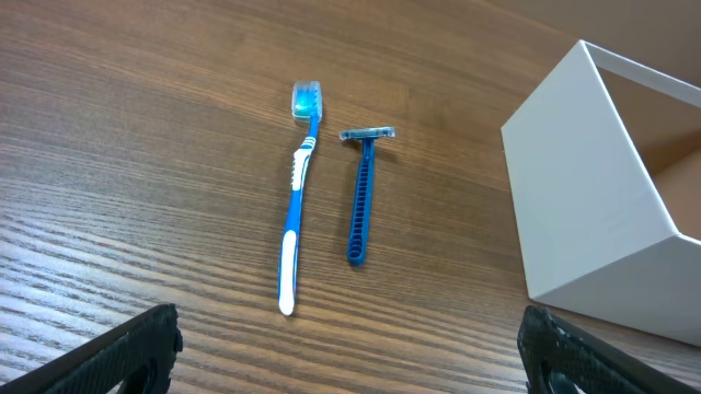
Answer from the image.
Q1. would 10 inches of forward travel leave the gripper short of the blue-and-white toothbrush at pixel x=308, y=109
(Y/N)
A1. N

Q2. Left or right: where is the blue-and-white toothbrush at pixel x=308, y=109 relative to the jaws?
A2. left

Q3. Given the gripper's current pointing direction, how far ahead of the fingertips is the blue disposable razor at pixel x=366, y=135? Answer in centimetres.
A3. 20.2

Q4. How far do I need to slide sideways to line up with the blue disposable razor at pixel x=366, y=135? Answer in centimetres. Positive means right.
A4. +1.2

